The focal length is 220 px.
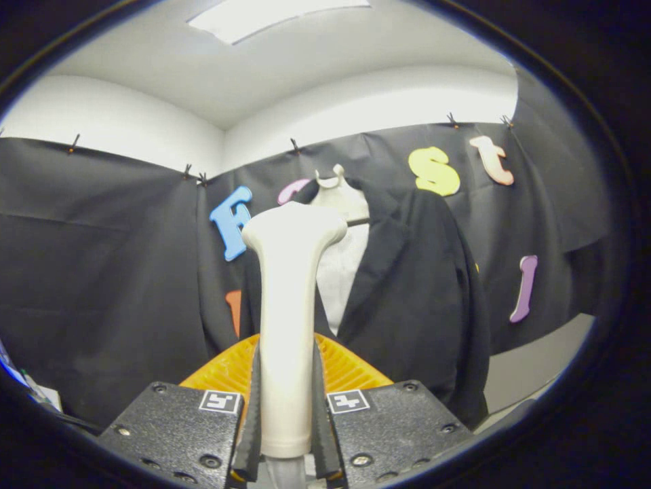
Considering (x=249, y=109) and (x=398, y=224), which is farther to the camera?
(x=249, y=109)

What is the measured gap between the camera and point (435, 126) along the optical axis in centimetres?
79.3

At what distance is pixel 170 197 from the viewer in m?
0.825

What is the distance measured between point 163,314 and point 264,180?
826 mm

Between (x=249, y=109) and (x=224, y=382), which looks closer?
(x=224, y=382)

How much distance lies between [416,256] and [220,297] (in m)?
0.803

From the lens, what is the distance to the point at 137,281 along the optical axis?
1.870 feet

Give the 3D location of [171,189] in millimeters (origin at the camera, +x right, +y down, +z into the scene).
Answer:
(-737, -321, 843)

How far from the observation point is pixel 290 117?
1.403 m

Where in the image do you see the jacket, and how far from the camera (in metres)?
(411, 292), 0.306 metres

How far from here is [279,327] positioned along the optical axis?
0.386ft

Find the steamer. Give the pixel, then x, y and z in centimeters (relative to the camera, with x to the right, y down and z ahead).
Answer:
(289, 298), at (-2.2, 3.9, 13.1)

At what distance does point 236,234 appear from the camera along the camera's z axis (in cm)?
88.1

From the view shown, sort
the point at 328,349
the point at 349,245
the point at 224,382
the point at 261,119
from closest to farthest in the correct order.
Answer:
1. the point at 224,382
2. the point at 328,349
3. the point at 349,245
4. the point at 261,119

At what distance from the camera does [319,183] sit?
437mm

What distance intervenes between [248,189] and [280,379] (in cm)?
100.5

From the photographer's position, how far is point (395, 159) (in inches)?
32.73

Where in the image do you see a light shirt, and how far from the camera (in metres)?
[339, 275], 0.355 metres

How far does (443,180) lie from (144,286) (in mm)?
1252

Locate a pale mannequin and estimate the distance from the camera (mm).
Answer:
[339,193], 420 mm

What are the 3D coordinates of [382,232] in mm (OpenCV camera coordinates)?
(90, -21, 334)
